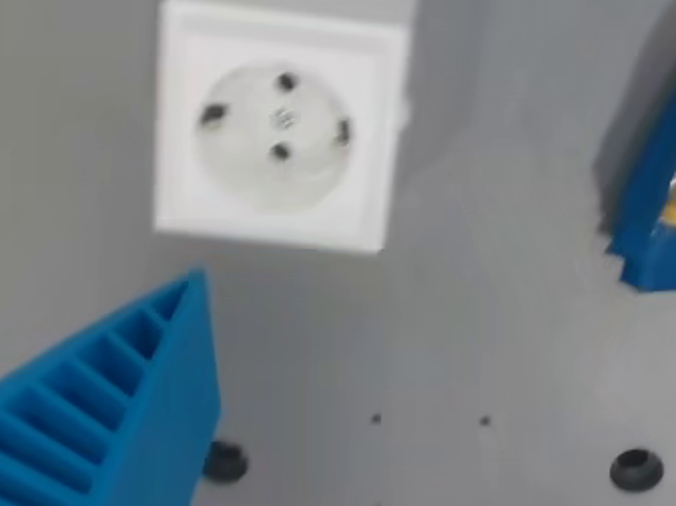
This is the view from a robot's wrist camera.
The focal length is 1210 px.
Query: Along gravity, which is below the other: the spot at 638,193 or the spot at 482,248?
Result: spot at 482,248
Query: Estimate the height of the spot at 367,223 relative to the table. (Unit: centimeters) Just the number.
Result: 5
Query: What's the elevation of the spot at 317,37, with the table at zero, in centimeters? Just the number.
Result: 5
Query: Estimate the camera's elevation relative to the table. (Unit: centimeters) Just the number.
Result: 35
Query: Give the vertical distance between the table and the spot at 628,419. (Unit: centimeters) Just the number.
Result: 0
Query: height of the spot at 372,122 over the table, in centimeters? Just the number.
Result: 5
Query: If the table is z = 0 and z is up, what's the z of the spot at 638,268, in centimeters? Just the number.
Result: 3
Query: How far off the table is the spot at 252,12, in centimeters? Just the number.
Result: 5
